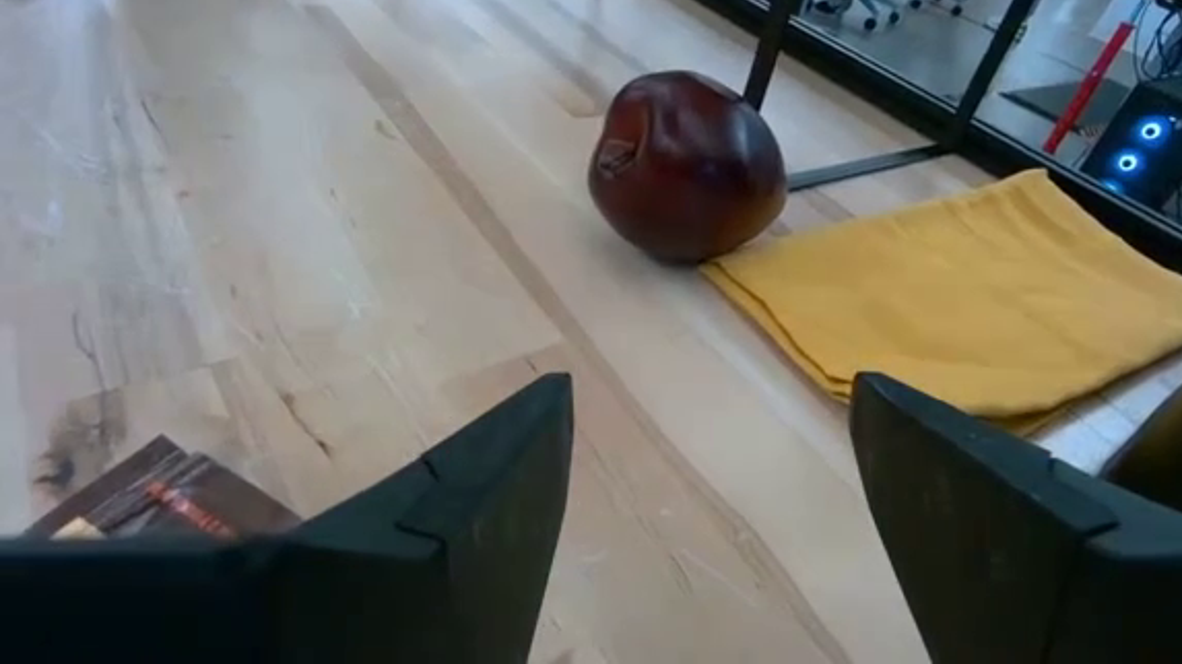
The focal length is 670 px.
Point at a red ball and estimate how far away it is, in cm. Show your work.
Position in the image: (685, 180)
Edges: (603, 128), (777, 215)
Apparent span = √((777 − 603)² + (215 − 128)²) = 195 px
Real span ≈ 7.2 cm
Distance from the camera = focal length × real span ÷ apparent span = 670 × 7.2 ÷ 195 = 24.7 cm
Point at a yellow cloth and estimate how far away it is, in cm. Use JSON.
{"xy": [974, 293], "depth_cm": 28.3}
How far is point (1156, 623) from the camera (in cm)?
5.0
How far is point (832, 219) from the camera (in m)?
0.320
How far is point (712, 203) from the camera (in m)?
0.238
